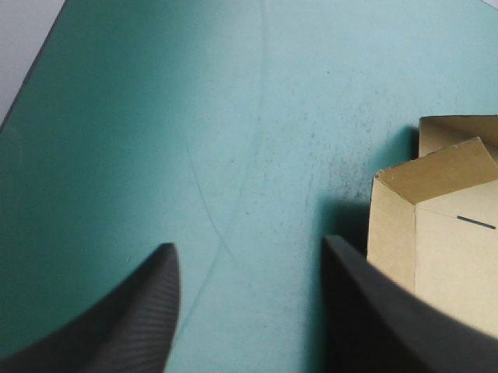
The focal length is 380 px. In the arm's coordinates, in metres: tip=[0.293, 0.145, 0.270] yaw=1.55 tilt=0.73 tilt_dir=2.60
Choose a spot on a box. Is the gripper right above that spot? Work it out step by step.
Box: pixel (433, 233)
Where the gripper would land: (140, 271)
Error right in the picture: about 0.312 m
Error up in the picture: about 0.032 m
Picture right, in the arm's axes = (cos(yaw), sin(yaw)) = (cos(1.55), sin(1.55)) = (0.021, 1.000)
Picture up, in the arm's axes = (-sin(yaw), cos(yaw)) = (-1.000, 0.021)
Move = error right * picture right + error up * picture up = 0.312 * (0.021, 1.000) + 0.032 * (-1.000, 0.021) = (-0.025, 0.313) m
Goal = tip + move = (0.293, 0.145) + (-0.025, 0.313) = (0.268, 0.458) m
Length of the move = sqrt((-0.025)^2 + 0.313^2) = 0.314 m
Lined up (within 0.02 m)? 0.314 >= 0.02, so no
